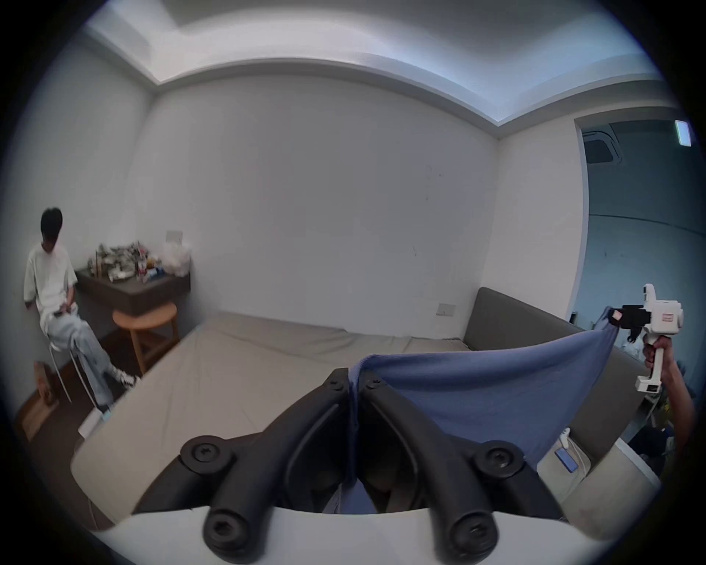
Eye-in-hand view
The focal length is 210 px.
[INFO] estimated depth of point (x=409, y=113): 1.19 m
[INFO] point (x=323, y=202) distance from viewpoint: 1.28 m
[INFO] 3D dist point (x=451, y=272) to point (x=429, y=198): 0.59 m
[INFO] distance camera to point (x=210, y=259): 1.26 m
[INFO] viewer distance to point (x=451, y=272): 1.50 m
